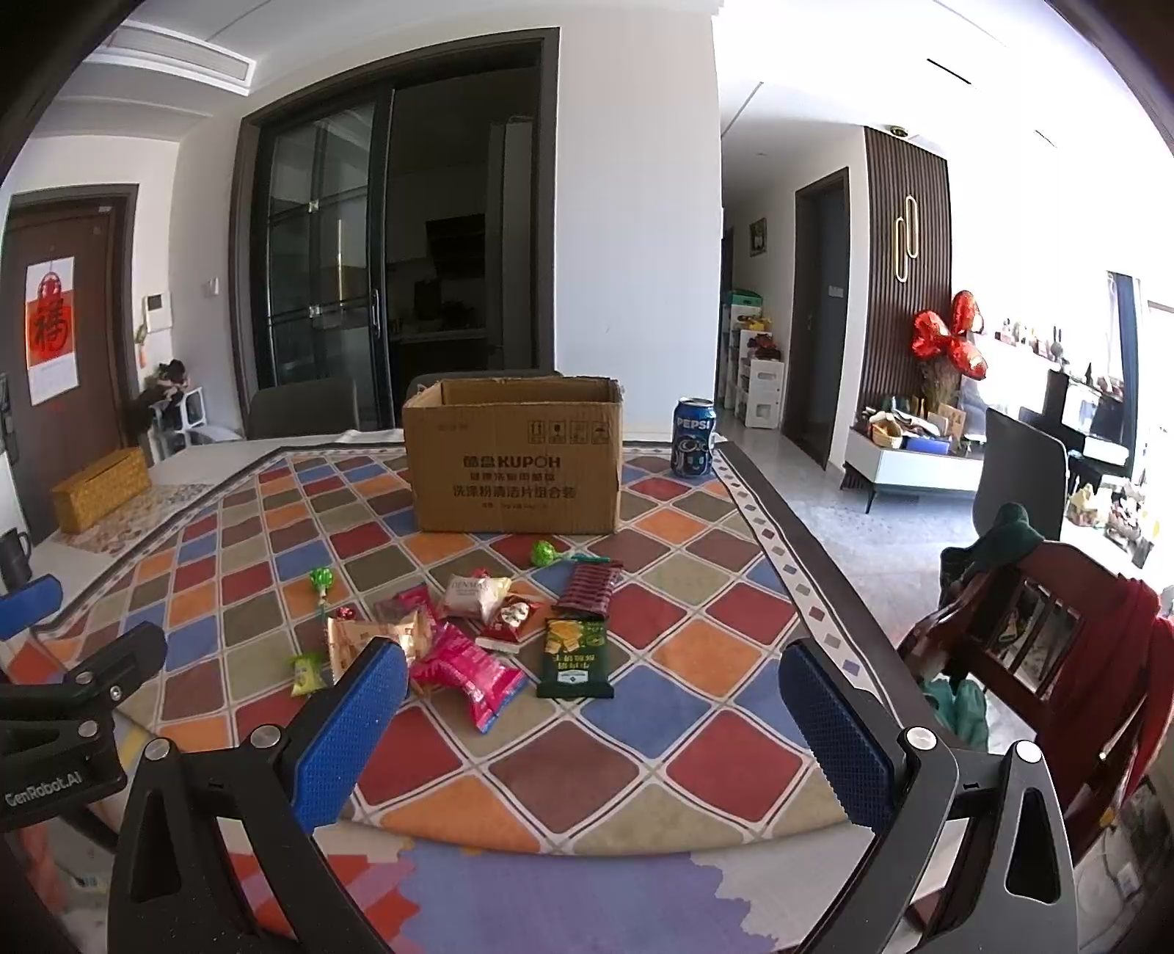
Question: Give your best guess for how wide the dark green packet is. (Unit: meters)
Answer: 0.047

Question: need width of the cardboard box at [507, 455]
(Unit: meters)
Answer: 0.227

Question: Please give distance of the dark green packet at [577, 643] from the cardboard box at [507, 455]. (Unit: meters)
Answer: 0.215

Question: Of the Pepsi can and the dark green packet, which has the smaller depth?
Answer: dark green packet

